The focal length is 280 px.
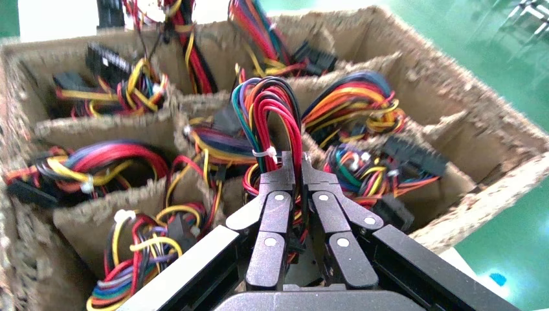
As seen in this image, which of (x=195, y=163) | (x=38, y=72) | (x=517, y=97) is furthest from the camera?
(x=517, y=97)

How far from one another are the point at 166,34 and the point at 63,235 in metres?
0.181

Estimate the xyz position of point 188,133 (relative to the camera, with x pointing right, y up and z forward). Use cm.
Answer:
(-6.4, 1.9, 20.5)

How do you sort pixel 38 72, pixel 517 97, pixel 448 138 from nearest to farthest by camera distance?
pixel 38 72
pixel 448 138
pixel 517 97

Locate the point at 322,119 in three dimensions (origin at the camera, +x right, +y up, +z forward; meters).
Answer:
(0.044, 0.037, 0.267)

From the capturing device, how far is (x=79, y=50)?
23.2 centimetres

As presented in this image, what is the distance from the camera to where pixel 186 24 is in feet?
0.829

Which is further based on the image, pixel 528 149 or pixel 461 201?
pixel 528 149

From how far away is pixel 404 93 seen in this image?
0.343m

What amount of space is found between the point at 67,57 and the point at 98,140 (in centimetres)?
8.2

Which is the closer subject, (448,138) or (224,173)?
(224,173)

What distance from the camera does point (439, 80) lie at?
307 millimetres

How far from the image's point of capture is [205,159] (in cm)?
18.9

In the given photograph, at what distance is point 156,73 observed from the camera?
215mm

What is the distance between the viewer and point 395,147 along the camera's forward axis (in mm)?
230

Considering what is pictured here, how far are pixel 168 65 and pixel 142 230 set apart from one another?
181 millimetres

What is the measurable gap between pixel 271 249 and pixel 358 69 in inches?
10.62

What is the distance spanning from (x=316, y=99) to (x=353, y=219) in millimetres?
187

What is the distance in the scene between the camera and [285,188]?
4.79 inches

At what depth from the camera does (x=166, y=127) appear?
223mm

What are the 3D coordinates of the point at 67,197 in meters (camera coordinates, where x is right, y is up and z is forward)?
(-0.129, -0.024, 0.172)

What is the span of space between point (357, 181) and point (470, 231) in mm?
76

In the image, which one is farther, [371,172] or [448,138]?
[448,138]
